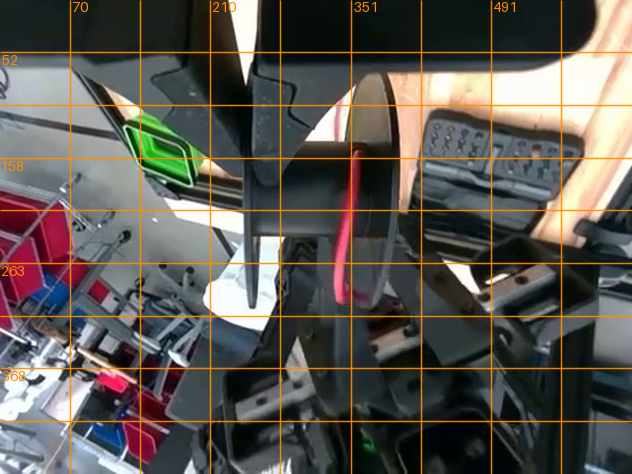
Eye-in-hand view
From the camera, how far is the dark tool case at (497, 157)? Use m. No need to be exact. 0.5 metres
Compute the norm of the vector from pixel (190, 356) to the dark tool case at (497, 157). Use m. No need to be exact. 2.9 metres
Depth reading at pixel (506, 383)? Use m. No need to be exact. 0.5 metres
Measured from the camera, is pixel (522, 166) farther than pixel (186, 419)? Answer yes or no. No
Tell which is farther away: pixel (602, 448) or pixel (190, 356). Pixel (190, 356)
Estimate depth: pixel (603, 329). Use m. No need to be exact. 2.1 metres
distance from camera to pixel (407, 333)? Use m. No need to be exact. 0.2 metres
